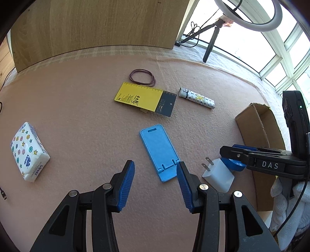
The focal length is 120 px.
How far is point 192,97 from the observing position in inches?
8.50

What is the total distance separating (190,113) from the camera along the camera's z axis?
0.209 metres

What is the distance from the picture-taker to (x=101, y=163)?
0.137m

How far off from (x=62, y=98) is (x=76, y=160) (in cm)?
11.7

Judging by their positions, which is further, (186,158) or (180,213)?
(186,158)

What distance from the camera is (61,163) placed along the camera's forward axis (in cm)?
11.9

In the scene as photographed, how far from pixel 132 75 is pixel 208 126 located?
178mm

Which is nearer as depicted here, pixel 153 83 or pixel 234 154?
pixel 234 154

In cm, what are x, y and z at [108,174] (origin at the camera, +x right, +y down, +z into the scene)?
(-5.8, 5.3, 13.4)

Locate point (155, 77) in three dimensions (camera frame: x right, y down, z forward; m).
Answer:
(0.000, -0.115, 0.228)

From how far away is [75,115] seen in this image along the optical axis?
15.2 centimetres

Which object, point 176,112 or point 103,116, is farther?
point 176,112

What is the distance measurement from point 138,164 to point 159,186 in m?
0.040

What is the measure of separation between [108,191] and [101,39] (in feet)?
1.154

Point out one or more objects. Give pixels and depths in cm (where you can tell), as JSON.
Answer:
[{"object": "white glove", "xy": [287, 205]}, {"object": "blue stand", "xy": [158, 151], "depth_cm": 15.9}, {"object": "yellow ruler card", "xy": [144, 98], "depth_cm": 18.2}, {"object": "white plug", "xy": [219, 175], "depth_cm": 14.7}]

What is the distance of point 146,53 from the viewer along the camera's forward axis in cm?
26.9

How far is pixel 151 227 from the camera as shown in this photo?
4.61 inches

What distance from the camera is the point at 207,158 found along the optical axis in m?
0.179
